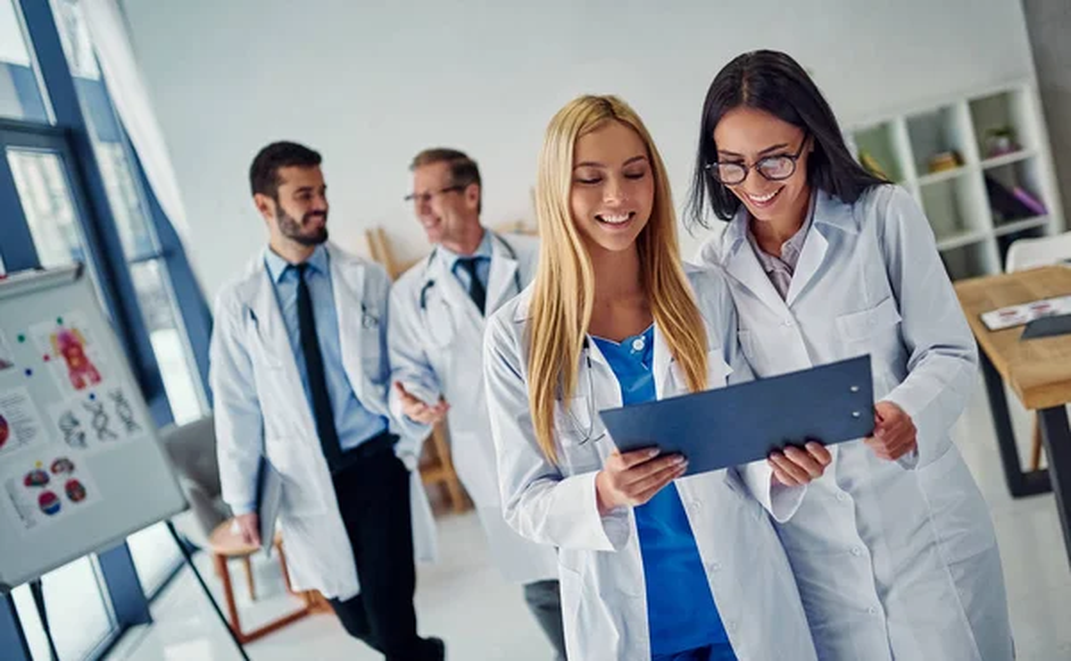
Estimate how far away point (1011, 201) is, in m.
4.801
